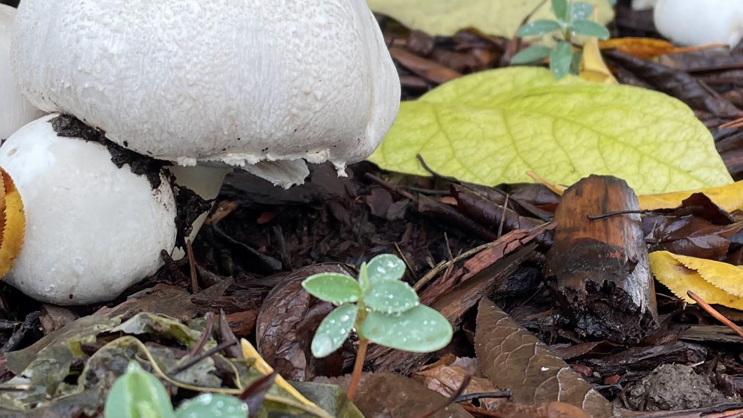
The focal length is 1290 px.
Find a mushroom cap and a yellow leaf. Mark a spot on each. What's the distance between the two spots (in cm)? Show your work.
Mushroom cap: at (208, 37), depth ≈ 28.5 cm
Yellow leaf: at (550, 134), depth ≈ 37.5 cm
Gap across the image ≈ 9.3 cm
Depth gap = 37.5 - 28.5 = 9.0 cm
Straight-line distance = √(gap across the image² + depth gap²) = √(9.3² + 9.0²) = 12.9 cm
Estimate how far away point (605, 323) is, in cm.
31.0
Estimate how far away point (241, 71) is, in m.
0.29
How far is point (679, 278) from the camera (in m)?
0.32
